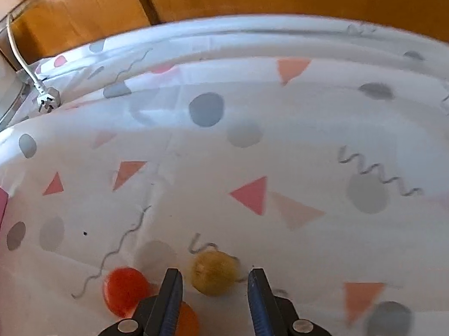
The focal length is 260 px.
**Question:** Which side of the red tomato at (x=125, y=291) would you tap to send it toward the middle of the picture, right or left? Format: JSON
**Answer:** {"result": "left"}

**Question:** Scanning the image right to left, which of the yellow-green fruit at (x=214, y=273) or the red tomato at (x=125, y=291) would the arm reach last? Format: JSON
**Answer:** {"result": "the red tomato"}

